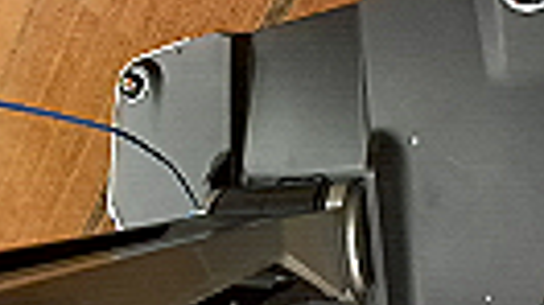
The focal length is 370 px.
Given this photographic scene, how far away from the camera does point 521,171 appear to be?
13.63 inches

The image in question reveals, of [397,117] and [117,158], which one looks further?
[117,158]

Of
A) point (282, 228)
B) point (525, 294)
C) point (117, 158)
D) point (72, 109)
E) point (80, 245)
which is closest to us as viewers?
point (80, 245)

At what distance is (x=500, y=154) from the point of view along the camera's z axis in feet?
1.165

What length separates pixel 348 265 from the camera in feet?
1.177

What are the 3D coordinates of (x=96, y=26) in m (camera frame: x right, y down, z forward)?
(-0.460, -0.332, 1.026)

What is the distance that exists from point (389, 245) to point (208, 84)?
1.124ft

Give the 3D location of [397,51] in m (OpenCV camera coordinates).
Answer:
(0.139, -0.112, 0.407)

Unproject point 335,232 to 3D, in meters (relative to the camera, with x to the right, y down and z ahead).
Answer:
(0.061, 0.077, 0.350)

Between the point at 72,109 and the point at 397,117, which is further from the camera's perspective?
the point at 72,109

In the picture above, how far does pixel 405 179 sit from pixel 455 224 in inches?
2.59

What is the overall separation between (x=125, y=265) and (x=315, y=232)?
7.55 inches

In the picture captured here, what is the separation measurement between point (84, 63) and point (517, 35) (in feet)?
3.347

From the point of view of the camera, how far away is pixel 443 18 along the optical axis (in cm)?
38.9

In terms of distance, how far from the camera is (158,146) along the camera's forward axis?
58.3 cm

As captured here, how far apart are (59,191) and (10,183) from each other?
0.625 ft

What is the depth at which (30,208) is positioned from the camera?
1122 millimetres

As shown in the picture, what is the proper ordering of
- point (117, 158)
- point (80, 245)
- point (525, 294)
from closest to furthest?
1. point (80, 245)
2. point (525, 294)
3. point (117, 158)

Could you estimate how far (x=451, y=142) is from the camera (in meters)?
0.373

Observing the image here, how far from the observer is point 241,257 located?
0.722ft

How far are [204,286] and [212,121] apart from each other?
1.253 feet

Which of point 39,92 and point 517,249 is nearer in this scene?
point 517,249

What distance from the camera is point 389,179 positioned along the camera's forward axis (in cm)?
39.0
